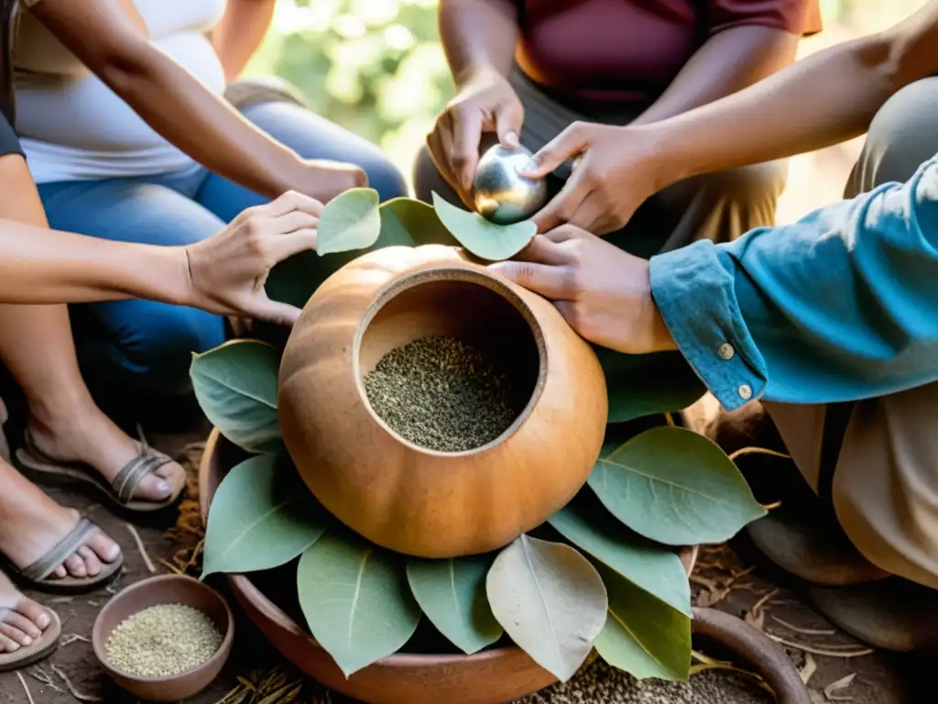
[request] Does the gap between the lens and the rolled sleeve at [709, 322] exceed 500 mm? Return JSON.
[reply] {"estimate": true}
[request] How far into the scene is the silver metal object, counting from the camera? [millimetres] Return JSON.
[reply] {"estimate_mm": 1137}
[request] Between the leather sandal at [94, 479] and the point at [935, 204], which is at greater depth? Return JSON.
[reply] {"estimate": "leather sandal at [94, 479]"}
